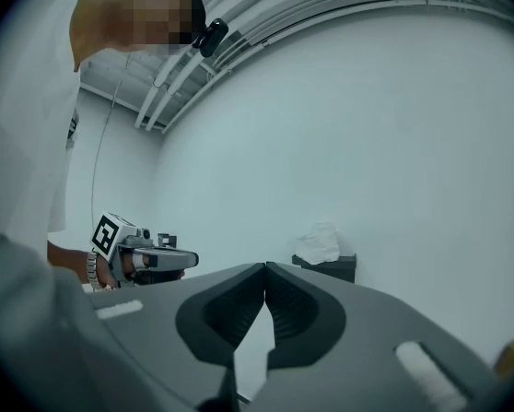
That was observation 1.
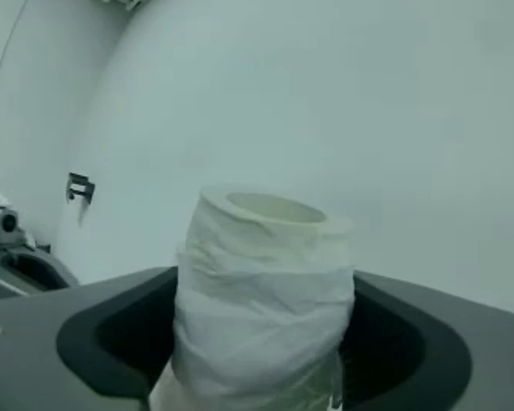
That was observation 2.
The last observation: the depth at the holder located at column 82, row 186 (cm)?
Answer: 95.9 centimeters
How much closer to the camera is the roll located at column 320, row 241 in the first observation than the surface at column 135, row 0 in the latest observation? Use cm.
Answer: 110.4 centimeters
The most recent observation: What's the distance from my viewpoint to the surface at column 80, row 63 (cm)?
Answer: 151.6 centimeters
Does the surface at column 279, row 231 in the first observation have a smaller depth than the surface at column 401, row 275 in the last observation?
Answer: No
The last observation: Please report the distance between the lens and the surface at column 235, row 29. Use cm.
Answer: 52.8 centimeters
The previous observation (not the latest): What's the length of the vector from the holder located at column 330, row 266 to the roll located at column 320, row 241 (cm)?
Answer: 6.8 centimeters
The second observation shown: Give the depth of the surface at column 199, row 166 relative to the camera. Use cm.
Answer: 48.9 centimeters
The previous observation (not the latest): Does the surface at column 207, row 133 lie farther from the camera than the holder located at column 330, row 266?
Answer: Yes
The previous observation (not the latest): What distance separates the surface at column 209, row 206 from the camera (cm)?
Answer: 80.6 centimeters
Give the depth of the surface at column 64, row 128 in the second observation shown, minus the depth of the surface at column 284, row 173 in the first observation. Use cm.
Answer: 103.0 centimeters
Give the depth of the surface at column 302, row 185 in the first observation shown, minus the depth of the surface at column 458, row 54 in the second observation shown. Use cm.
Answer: 26.9 centimeters
